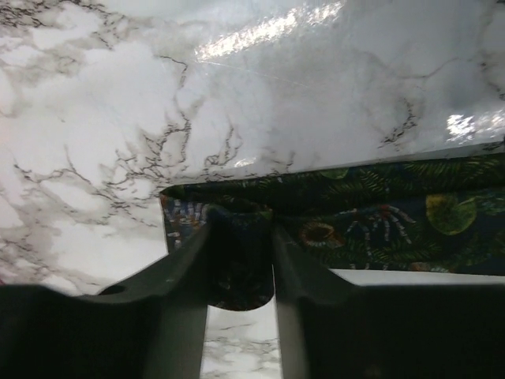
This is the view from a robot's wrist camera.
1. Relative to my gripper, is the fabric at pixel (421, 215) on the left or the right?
right
